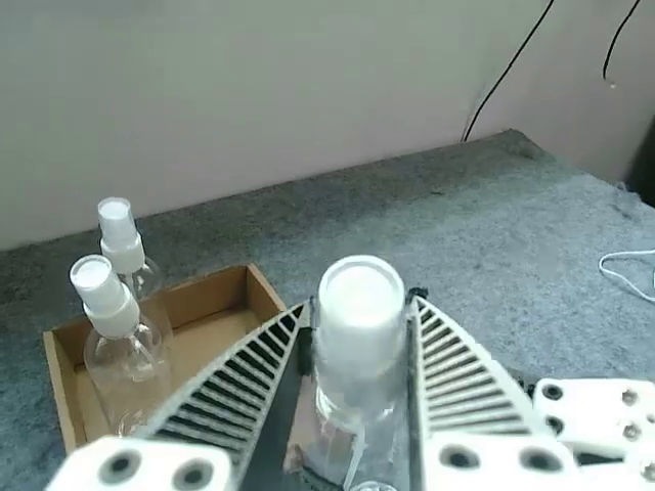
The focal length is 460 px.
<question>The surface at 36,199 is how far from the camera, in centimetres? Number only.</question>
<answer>42.1</answer>
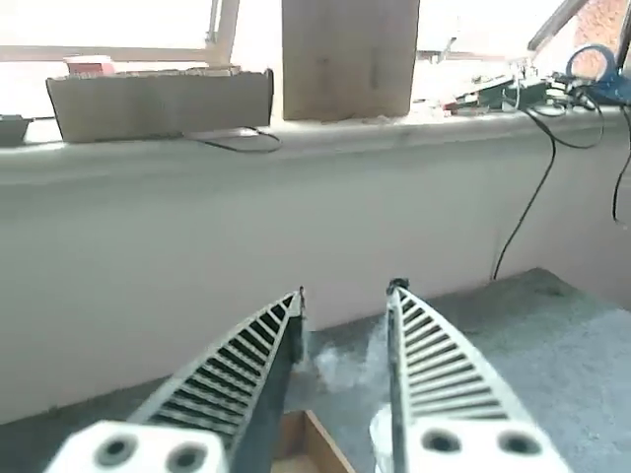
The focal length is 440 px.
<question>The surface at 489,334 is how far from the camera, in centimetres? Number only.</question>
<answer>60.1</answer>
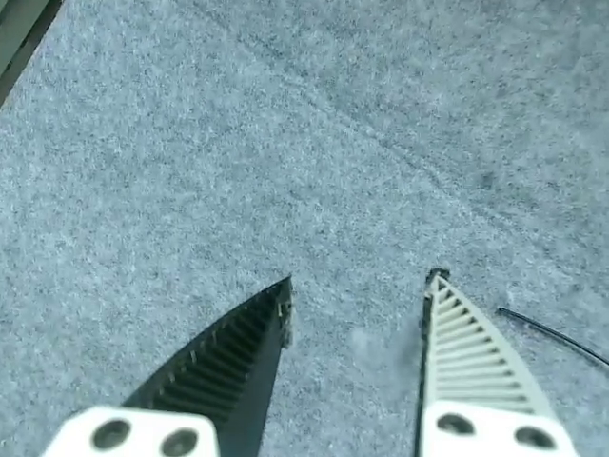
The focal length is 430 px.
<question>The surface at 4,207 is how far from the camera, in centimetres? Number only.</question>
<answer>26.7</answer>
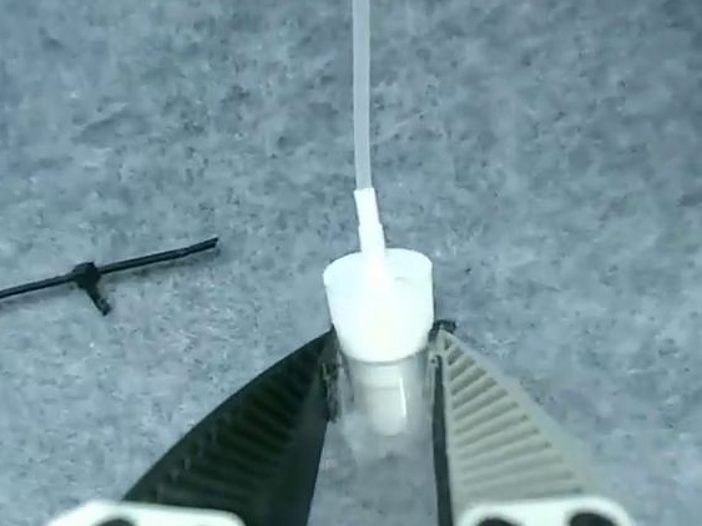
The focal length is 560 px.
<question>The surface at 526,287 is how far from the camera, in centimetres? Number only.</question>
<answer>12.4</answer>
